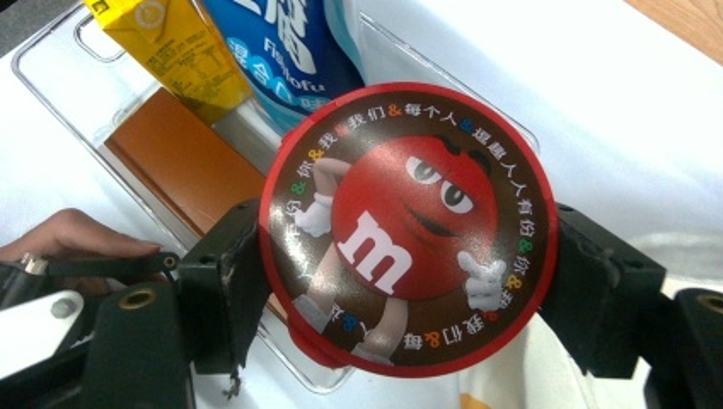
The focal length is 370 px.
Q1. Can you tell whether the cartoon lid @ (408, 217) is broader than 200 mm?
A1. No.

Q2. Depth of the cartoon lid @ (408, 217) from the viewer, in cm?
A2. About 8.2 cm.

